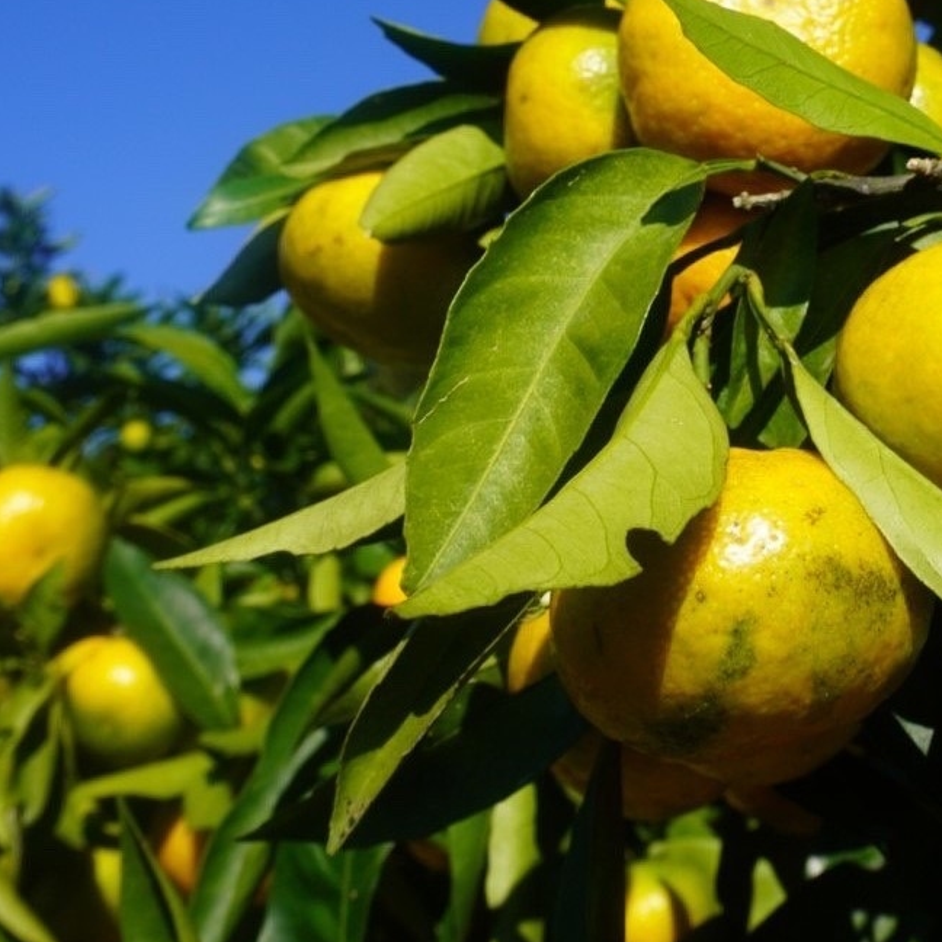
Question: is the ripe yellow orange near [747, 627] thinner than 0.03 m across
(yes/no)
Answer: No.

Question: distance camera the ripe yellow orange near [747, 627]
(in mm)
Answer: 298 mm.

